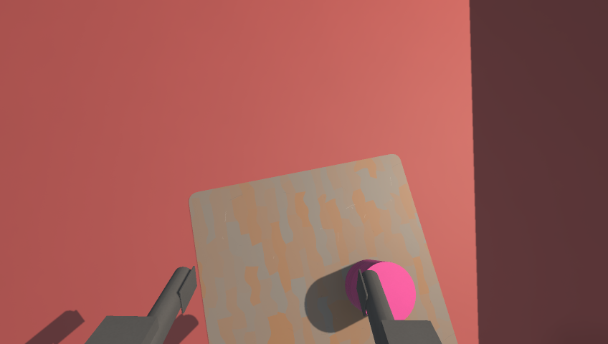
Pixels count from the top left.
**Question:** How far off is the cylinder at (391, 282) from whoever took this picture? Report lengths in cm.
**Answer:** 23.5 cm.

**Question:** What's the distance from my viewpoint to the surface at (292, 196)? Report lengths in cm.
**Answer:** 28.7 cm.

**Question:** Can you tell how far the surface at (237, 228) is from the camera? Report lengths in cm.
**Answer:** 27.4 cm.

